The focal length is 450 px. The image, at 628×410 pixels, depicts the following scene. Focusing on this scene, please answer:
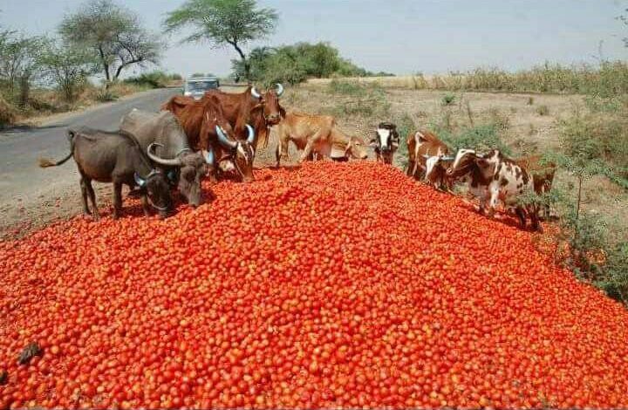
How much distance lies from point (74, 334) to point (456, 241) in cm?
500

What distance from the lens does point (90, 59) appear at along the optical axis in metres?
37.0

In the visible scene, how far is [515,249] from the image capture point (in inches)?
270

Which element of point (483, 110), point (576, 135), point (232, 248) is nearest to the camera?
point (232, 248)

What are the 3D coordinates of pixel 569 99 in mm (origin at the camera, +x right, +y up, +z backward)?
(13407, 5569, -23438)

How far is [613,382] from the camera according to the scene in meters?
4.38

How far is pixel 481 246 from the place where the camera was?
259 inches

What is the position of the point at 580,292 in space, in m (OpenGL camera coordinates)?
(3.63, -1.19, -6.08)

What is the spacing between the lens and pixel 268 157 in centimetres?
1384

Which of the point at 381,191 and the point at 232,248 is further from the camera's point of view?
the point at 381,191

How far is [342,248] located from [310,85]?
35637 millimetres

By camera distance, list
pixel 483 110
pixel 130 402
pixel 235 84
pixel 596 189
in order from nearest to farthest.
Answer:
pixel 130 402 → pixel 596 189 → pixel 483 110 → pixel 235 84

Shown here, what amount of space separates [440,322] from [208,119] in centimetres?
655

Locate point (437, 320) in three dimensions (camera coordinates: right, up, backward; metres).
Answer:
(1.27, -1.19, -4.60)

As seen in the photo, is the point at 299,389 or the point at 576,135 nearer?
the point at 299,389

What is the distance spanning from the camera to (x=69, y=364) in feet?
13.2

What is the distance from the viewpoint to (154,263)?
17.0ft

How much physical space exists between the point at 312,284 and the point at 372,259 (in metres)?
0.89

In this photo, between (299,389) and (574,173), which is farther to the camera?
(574,173)

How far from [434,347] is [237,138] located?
697cm

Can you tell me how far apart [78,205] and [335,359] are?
256 inches

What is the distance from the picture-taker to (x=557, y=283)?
6.12 metres

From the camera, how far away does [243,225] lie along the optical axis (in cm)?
558
